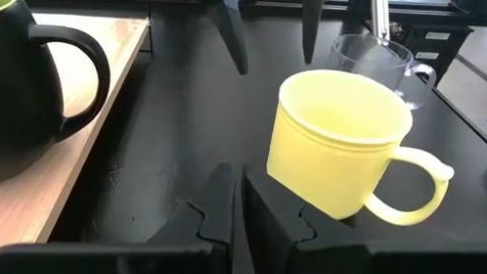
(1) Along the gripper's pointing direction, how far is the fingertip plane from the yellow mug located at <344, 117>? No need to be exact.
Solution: 126 millimetres
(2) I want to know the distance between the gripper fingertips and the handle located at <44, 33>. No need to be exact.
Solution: 149 millimetres
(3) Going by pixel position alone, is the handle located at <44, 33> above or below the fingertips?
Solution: Above
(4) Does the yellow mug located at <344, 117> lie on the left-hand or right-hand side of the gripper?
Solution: Right
